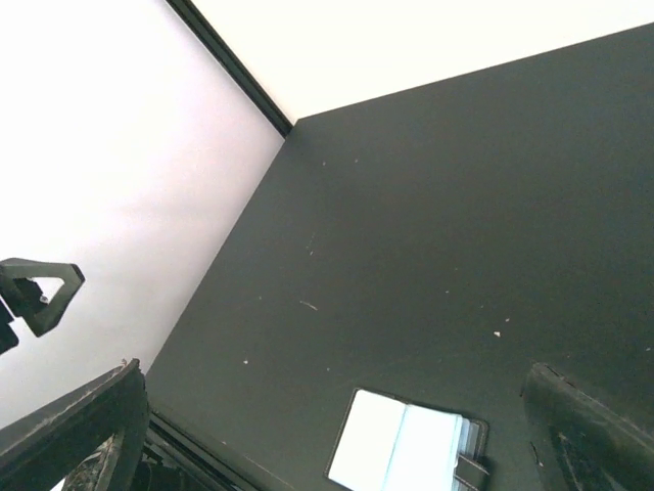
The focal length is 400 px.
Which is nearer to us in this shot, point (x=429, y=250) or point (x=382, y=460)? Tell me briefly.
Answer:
Point (x=382, y=460) sits closer.
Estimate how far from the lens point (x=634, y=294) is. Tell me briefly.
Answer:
Estimated at 361mm.
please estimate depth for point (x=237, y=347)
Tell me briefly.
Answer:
Estimated at 636mm.
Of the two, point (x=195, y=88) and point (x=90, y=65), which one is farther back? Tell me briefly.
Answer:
Point (x=195, y=88) is the farther one.
